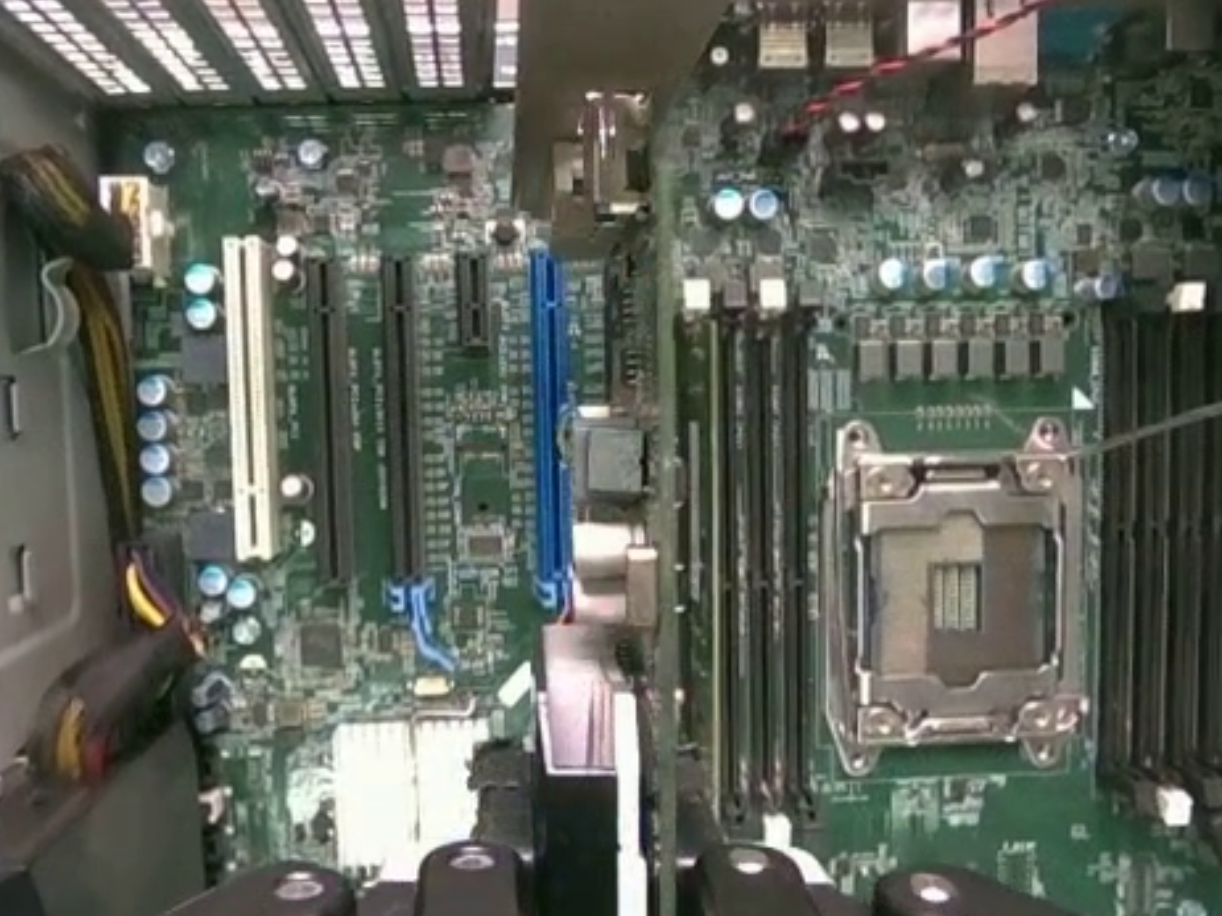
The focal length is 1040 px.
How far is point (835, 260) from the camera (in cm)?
29.2
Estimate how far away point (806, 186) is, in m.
0.290
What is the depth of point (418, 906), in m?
0.099
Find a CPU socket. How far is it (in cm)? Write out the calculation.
Position in the image: (948, 547)
Opposite edges: (949, 455), (957, 743)
Apparent size = √((957 - 949)² + (743 - 455)²) = 288 px
Physical size ≈ 8.3 cm
Distance = focal length · physical size / apparent size = 1040 · 8.3 / 288 = 30.0 cm
